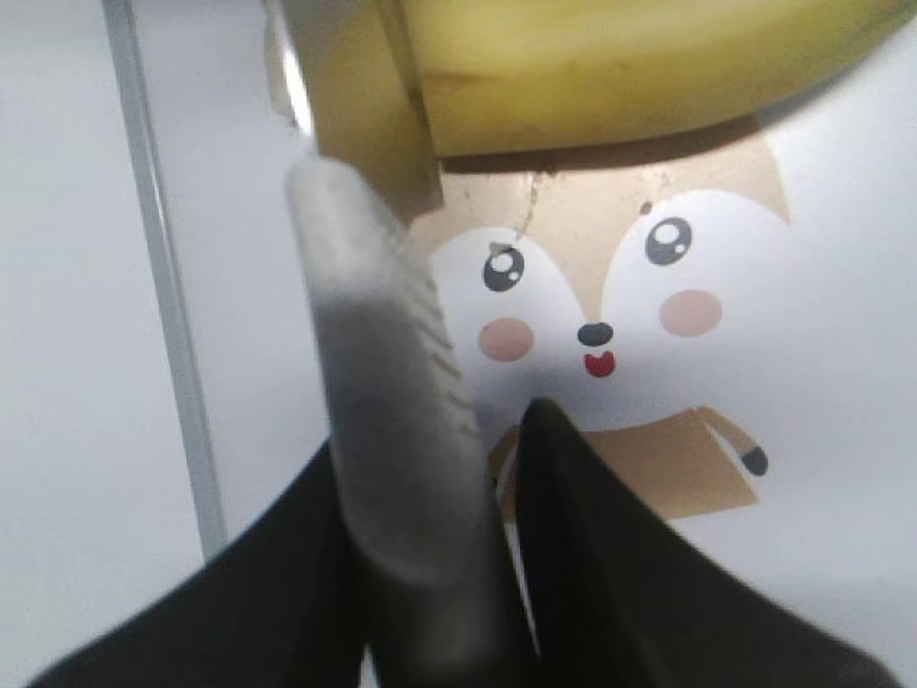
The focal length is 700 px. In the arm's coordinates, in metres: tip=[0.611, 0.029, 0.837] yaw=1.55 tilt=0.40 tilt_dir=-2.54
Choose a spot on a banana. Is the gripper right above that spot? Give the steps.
Banana: pixel (520, 75)
Going straight down, the gripper lands at: (454, 464)
Offset right in the image ≈ 0.009 m
Offset up in the image ≈ 0.069 m
Image right, in the arm's axes = (cos(yaw), sin(yaw)) = (cos(1.55), sin(1.55)) = (0.021, 1.000)
Image up, in the arm's axes = (-sin(yaw), cos(yaw)) = (-1.000, 0.021)
Move = offset right * image right + offset up * image up = 0.009 * (0.021, 1.000) + 0.069 * (-1.000, 0.021) = (-0.069, 0.010) m
Goal = tip + move = (0.611, 0.029) + (-0.069, 0.010) = (0.542, 0.039) m
Length of the move = sqrt((-0.069)^2 + 0.010^2) = 0.070 m
Lined up (within 0.02 m)? 0.070 >= 0.02, so no
